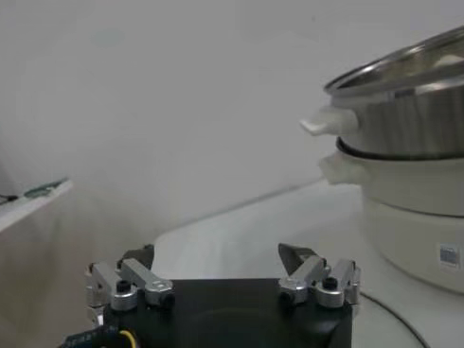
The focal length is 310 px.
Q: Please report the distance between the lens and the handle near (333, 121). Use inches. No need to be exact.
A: 12 inches
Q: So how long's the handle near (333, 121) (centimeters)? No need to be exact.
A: 6 centimeters
